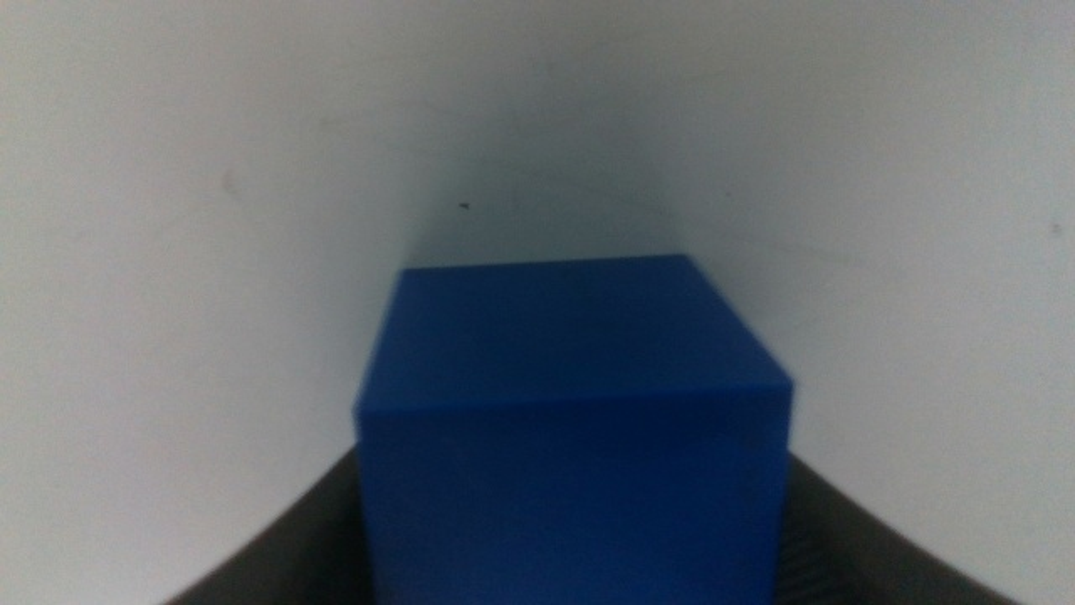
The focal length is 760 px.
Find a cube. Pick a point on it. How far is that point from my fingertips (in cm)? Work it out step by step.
Where the fingertips would meet: at (569, 489), depth ≈ 11.9 cm
Cube: at (573, 409), depth ≈ 9.2 cm
Ahead = object depth - fingertip depth = 9.2 - 11.9 = -2.7 cm
Right of the fingertips ≈ 0.0 cm
Down from the fingertips ≈ -1.6 cm
Straight-line distance = sqrt(ahead^2 + right^2 + down^2) = sqrt((-2.7)^2 + 0.0^2 + (-1.6)^2) = 3.1 cm
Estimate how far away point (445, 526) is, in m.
0.096
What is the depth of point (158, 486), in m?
0.150
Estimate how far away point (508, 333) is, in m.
0.110
